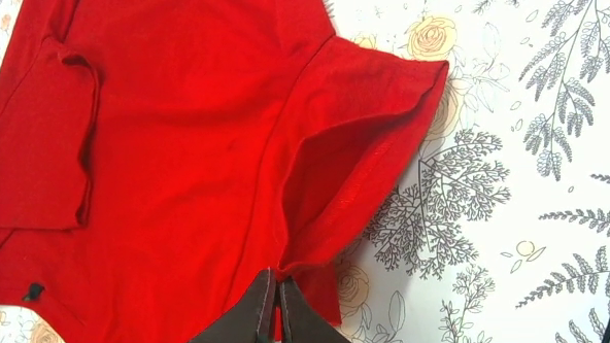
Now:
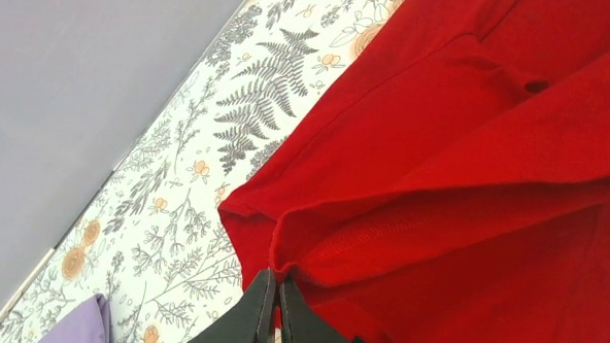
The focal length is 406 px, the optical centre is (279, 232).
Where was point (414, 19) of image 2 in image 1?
[22, 36]
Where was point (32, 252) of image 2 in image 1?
out of view
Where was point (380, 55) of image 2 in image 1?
[8, 70]
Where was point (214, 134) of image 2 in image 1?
out of view
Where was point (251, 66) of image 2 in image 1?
out of view
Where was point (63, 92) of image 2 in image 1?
out of view
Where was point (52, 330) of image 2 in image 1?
out of view
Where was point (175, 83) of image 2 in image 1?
out of view
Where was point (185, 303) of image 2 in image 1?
out of view
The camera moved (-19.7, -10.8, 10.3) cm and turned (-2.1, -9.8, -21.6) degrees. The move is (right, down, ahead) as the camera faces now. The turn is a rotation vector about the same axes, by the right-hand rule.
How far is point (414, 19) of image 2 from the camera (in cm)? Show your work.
In image 1: (22, 36)
Lens distortion: small
Without the rotation = (22, 36) rotated by (2.1, 9.8, 21.6) degrees = (190, -33)
Disparity in x = 190 - 414 = -224 px
Pixels from centre = 190 - 279 = -89 px
Depth = (focal length · move right - pixels from centre · move ahead) / disparity = (406 · (-19.7) - (-89) · 10.3) / (-224) = (-7998.2 - (-916.7)) / (-224) = -7081.5 / (-224) = 31.6 cm
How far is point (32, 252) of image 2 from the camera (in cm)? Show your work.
In image 1: out of view, so can't triangulate
Depth by eye ≈ 49.7 cm
